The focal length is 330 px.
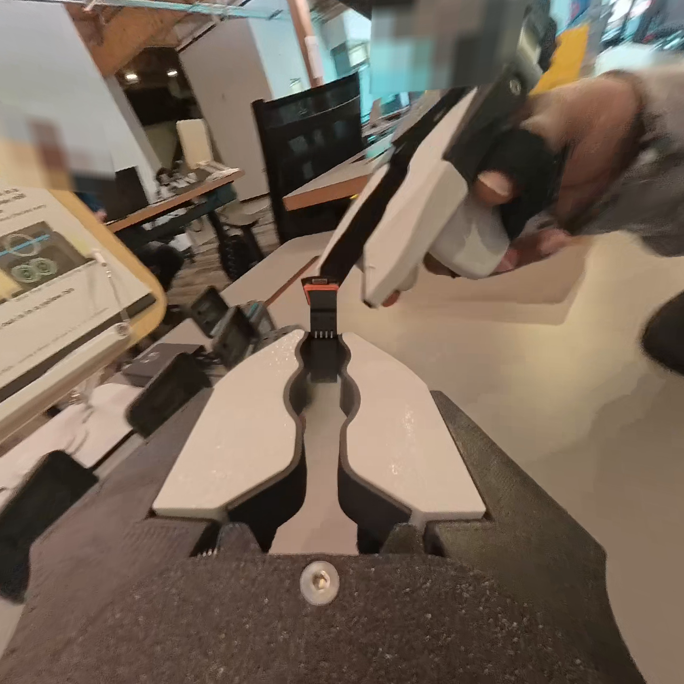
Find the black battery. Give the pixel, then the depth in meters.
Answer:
(321, 307), 0.120 meters

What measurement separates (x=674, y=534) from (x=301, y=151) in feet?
3.957

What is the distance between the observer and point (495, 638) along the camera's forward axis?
0.043 m

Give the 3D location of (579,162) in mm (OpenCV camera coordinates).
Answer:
(117, -88, 174)

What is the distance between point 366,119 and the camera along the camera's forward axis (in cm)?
455.2

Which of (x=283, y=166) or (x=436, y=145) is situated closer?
(x=436, y=145)

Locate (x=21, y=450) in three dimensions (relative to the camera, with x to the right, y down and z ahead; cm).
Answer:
(-38.5, 13.1, 36.2)

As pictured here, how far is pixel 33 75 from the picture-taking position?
11.539ft

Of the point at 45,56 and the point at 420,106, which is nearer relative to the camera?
the point at 420,106

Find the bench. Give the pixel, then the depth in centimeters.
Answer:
[525, 391], 25.0 centimeters

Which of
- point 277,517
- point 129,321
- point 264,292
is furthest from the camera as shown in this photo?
point 264,292

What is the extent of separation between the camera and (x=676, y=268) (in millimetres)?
322

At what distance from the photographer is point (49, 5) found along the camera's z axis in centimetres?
360.8

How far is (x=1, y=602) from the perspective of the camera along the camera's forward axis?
212 millimetres

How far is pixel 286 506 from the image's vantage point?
7.0 cm

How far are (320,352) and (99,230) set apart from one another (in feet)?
1.144

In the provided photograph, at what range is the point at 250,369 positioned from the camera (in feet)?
0.327

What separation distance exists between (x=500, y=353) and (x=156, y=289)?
0.356m
